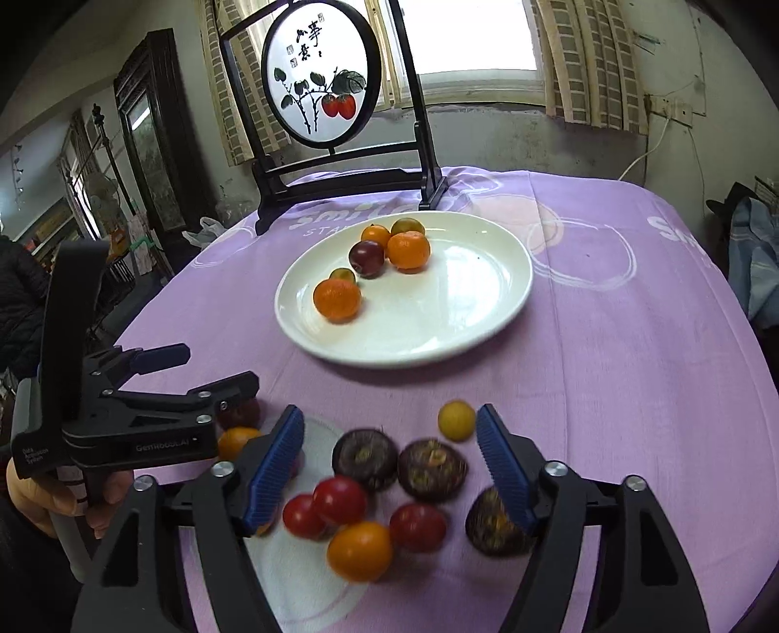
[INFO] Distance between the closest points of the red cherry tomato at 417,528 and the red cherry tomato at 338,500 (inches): 0.6
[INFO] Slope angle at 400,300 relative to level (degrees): 2
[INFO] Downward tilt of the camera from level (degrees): 42
